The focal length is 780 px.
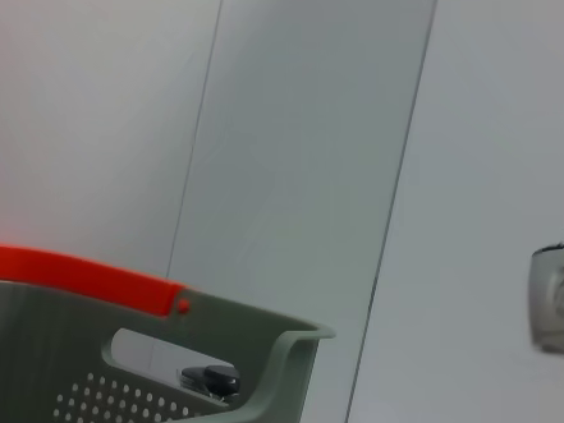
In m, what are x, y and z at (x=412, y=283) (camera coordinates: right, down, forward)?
(0.162, 0.090, 0.970)

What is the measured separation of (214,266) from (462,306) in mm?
358

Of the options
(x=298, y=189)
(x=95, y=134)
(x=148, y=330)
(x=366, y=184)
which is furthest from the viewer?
(x=366, y=184)

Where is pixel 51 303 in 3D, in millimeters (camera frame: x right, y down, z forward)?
(-158, 63, 531)

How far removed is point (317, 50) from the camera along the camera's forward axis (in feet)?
2.621

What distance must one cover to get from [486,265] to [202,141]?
0.416 metres

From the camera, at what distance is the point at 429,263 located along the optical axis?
0.962m

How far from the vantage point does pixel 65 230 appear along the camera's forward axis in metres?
0.576

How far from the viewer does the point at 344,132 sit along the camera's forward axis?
867mm

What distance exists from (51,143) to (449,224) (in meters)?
0.547

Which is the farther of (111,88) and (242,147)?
(242,147)

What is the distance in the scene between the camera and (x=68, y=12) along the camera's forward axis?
0.549 m

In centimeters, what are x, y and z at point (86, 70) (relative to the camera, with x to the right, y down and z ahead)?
(-14.1, -10.1, 56.8)

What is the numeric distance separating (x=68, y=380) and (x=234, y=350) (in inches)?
5.38

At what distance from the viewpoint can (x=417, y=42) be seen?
969mm

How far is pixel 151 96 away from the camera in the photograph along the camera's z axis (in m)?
0.624

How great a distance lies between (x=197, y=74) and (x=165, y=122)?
0.052 m

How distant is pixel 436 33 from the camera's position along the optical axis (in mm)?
989

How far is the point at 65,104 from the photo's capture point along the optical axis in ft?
1.835

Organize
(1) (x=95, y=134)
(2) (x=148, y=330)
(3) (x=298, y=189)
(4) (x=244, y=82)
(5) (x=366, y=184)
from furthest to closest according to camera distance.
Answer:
(5) (x=366, y=184) > (3) (x=298, y=189) > (4) (x=244, y=82) > (1) (x=95, y=134) > (2) (x=148, y=330)

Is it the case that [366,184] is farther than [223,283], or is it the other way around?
[366,184]

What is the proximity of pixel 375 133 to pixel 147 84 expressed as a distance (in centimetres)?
37.4

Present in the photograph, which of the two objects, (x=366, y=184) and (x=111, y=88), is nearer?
(x=111, y=88)
